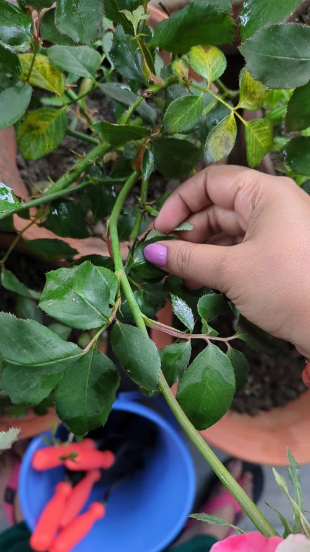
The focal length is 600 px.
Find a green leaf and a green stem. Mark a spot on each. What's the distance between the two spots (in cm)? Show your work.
Green leaf: at (87, 392), depth ≈ 37.9 cm
Green stem: at (168, 393), depth ≈ 38.0 cm
Offset in the image plane ≈ 5.2 cm
Depth offset = 38.0 - 37.9 = 0.1 cm
Distance = √(offset in the image plane² + depth offset²) = √(5.2² + 0.1²) = 5.2 cm
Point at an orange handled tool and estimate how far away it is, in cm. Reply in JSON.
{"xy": [50, 518], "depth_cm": 68.2}
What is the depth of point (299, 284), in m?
0.420
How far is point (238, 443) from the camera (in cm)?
62.7
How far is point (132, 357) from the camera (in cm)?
37.8
